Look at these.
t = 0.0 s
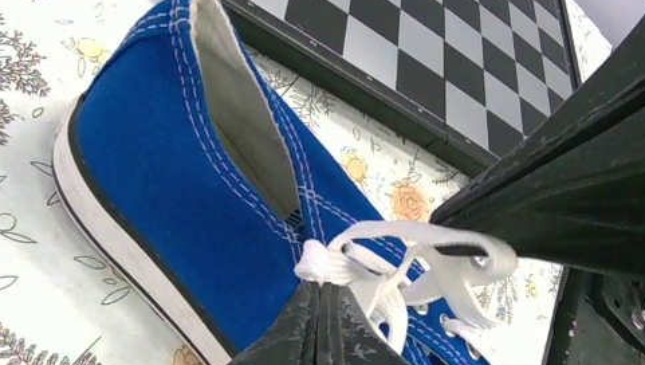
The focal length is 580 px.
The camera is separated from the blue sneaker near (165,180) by 175 millimetres.
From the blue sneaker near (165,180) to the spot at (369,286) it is 69 millimetres.
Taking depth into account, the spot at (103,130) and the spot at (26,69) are 64 millimetres apart.
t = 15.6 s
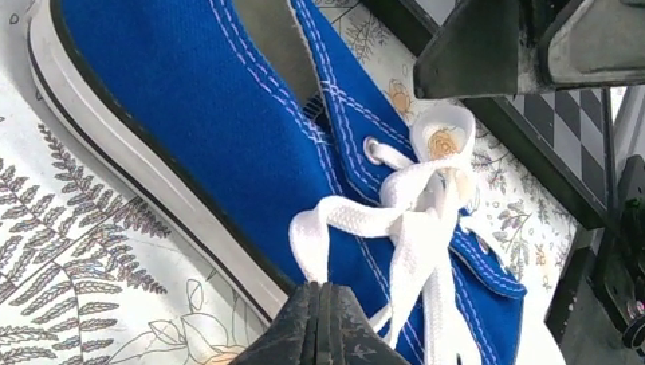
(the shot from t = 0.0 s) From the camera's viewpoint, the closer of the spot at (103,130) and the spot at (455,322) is the spot at (103,130).
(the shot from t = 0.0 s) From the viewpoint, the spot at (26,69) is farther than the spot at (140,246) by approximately 35 millimetres.
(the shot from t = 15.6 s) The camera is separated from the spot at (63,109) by 169 millimetres.
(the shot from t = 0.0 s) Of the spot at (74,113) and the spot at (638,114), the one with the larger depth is the spot at (74,113).
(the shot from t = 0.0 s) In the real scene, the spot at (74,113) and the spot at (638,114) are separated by 164 millimetres, point to point.
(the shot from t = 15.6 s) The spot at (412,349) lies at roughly 187 millimetres from the camera.
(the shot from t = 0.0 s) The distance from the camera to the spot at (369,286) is 164 millimetres.
